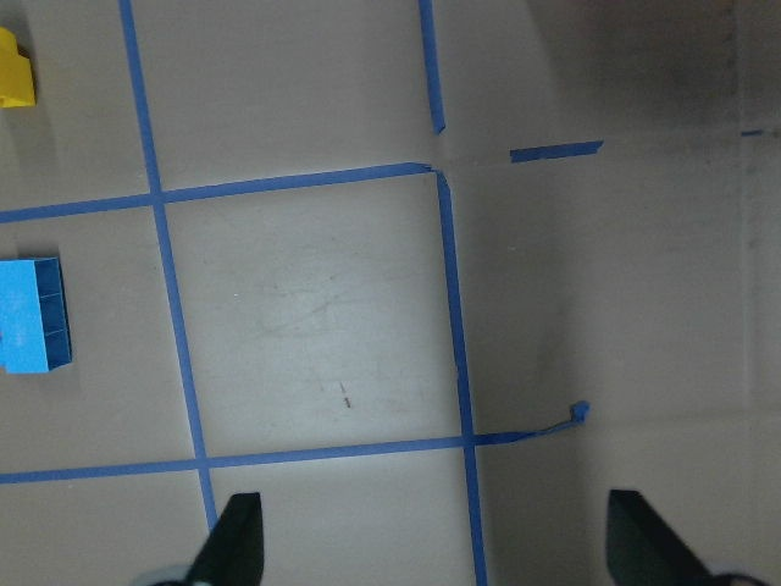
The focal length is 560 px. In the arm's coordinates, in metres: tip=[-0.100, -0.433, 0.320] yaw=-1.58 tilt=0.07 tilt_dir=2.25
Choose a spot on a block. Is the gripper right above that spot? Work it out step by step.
Block: pixel (33, 318)
Going straight down, the gripper lands at: (429, 304)
Offset right in the picture ≈ -0.329 m
Offset up in the picture ≈ -0.005 m
Picture right, in the arm's axes = (cos(yaw), sin(yaw)) = (cos(-1.58), sin(-1.58)) = (-0.009, -1.000)
Picture up, in the arm's axes = (-sin(yaw), cos(yaw)) = (1.000, -0.009)
Move = offset right * picture right + offset up * picture up = -0.329 * (-0.009, -1.000) + (-0.005) * (1.000, -0.009) = (-0.002, 0.329) m
Goal = tip + move = (-0.100, -0.433) + (-0.002, 0.329) = (-0.102, -0.104) m
Length of the move = sqrt((-0.002)^2 + 0.329^2) = 0.329 m
Lined up (within 0.02 m)? 0.329 >= 0.02, so no
